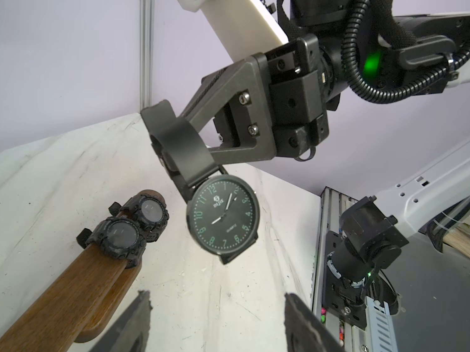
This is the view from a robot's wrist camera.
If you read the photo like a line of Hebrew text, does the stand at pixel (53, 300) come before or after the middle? After
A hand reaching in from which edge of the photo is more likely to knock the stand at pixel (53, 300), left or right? Left
